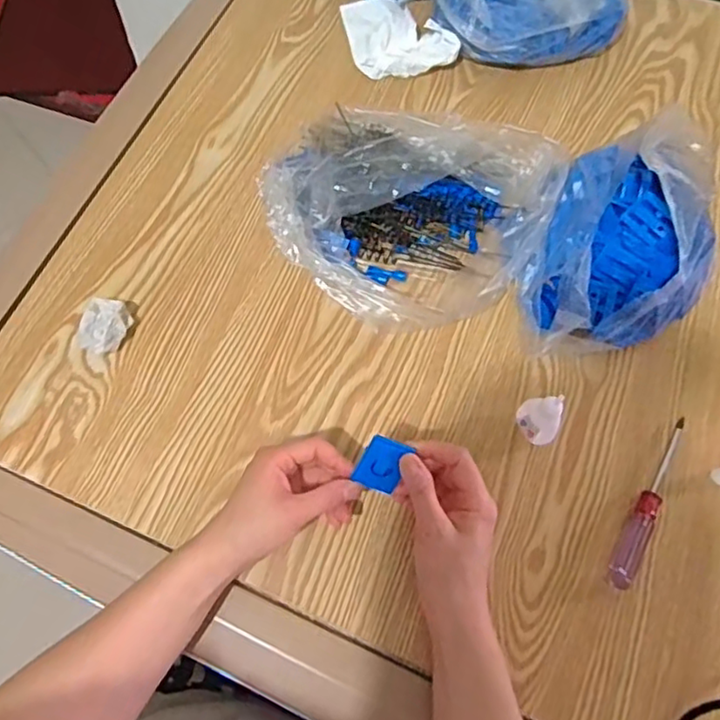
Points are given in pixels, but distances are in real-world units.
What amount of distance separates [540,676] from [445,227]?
383 millimetres

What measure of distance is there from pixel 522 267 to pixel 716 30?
427mm

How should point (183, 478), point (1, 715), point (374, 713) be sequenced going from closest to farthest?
point (1, 715) → point (374, 713) → point (183, 478)

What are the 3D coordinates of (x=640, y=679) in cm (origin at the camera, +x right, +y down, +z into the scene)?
(19.8, 22.7, 47.8)

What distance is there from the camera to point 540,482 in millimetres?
528

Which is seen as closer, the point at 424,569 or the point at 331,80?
the point at 424,569

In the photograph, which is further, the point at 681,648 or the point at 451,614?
the point at 681,648

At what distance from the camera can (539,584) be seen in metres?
0.500

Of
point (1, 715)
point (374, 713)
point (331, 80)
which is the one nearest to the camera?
point (1, 715)

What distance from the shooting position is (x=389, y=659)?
480 mm

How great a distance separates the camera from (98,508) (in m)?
0.502

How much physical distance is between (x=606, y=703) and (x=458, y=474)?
7.54 inches

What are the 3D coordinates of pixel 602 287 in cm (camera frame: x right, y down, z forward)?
(21.3, -6.7, 56.7)

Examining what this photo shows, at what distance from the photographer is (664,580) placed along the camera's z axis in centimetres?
50.1

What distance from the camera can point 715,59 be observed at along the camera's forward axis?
2.333ft

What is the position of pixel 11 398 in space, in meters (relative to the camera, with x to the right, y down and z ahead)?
(-0.312, 0.034, 0.534)

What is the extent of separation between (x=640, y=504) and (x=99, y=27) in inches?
85.10

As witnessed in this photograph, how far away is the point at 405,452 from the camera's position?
1.509 ft

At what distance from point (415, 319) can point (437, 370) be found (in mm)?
53

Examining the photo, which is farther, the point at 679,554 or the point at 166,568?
the point at 679,554

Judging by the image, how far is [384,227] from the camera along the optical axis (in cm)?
60.1

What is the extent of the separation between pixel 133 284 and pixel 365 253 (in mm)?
226

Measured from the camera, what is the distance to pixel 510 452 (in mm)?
535
